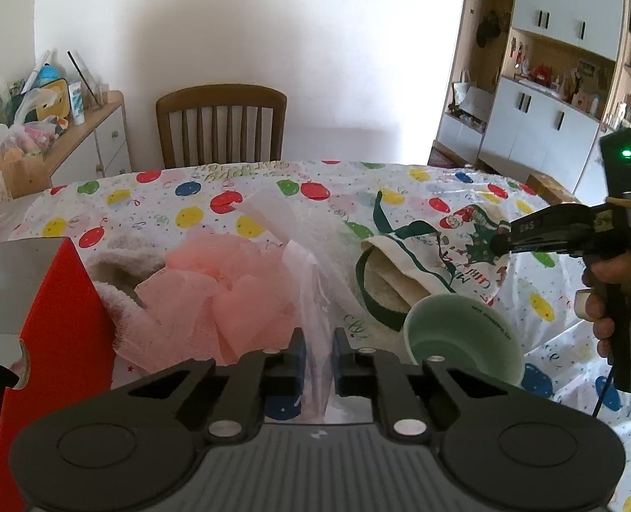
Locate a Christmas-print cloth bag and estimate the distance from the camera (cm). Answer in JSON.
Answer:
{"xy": [443, 254], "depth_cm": 28.9}

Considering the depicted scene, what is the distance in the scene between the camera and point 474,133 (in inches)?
90.15

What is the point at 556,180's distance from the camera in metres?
1.600

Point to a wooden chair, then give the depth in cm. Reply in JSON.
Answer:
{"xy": [222, 96], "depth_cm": 90.4}

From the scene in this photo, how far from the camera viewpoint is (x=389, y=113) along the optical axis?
1159mm

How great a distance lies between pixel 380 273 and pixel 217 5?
1004mm

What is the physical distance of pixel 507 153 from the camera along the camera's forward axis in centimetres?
199.1

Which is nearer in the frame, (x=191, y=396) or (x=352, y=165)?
(x=191, y=396)

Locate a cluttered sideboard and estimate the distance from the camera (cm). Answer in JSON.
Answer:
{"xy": [90, 149], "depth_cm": 59.7}

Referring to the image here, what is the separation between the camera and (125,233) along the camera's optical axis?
1.048ft

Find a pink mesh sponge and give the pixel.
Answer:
(220, 291)

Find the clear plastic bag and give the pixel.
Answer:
(317, 283)

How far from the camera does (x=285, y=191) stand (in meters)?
0.426

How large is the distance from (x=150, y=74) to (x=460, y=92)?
2644mm

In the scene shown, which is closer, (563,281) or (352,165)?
(563,281)

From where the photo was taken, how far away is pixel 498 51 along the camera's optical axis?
6.449 ft

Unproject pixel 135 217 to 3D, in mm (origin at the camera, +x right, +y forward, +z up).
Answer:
(-229, 354, 49)

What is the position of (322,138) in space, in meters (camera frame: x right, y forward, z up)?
(0.027, 1.169, 0.455)

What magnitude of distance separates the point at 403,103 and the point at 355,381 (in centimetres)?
128.7

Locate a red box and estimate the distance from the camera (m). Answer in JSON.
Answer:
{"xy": [65, 342], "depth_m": 0.140}

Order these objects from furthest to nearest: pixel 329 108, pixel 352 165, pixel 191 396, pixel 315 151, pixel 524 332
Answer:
pixel 315 151 > pixel 329 108 > pixel 352 165 > pixel 524 332 > pixel 191 396

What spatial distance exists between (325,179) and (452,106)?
275.4cm

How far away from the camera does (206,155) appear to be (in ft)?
3.405
